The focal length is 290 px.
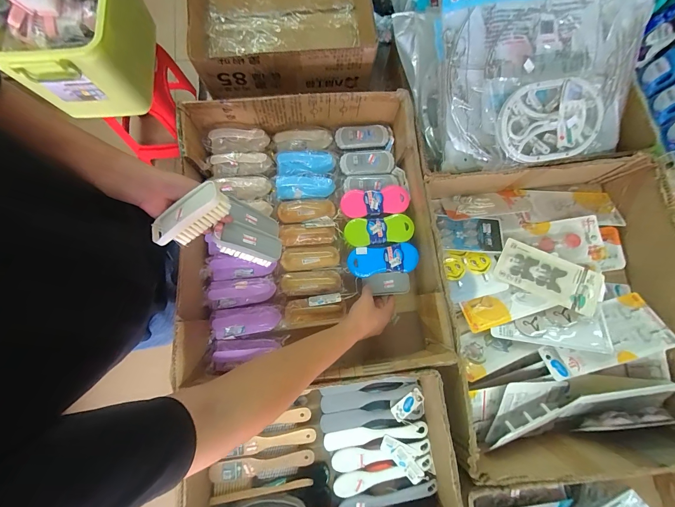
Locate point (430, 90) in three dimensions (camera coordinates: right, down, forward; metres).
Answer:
(0.213, -0.374, 0.675)

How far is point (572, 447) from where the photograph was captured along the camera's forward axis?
556 millimetres

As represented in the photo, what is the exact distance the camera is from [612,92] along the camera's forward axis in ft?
1.986

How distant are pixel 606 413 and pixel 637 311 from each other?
21.3cm

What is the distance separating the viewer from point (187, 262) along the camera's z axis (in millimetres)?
571

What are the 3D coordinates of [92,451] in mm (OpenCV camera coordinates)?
(-191, 155, 229)

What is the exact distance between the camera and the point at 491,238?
649 millimetres

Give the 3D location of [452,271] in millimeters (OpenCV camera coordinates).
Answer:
(251, 40, 642)

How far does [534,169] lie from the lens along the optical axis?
0.594 meters

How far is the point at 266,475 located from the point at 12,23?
1.332 m

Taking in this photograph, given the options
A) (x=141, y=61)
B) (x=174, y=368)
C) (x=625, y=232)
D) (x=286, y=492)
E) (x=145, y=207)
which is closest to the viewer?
(x=145, y=207)

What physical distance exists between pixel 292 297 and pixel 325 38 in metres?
0.707

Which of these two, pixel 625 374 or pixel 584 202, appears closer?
pixel 625 374

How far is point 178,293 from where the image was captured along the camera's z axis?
0.542m

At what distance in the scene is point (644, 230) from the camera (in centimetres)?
62.8

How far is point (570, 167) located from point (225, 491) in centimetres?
91.6

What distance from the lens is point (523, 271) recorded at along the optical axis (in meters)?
0.607

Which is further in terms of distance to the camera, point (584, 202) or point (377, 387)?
point (584, 202)

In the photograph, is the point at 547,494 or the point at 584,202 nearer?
the point at 547,494

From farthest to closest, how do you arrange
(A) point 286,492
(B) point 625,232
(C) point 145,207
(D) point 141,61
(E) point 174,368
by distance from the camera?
(D) point 141,61 > (B) point 625,232 > (A) point 286,492 > (E) point 174,368 > (C) point 145,207

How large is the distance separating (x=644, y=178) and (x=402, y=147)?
0.501 metres

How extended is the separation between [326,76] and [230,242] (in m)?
0.512

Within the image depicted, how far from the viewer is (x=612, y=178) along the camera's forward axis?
2.208 feet
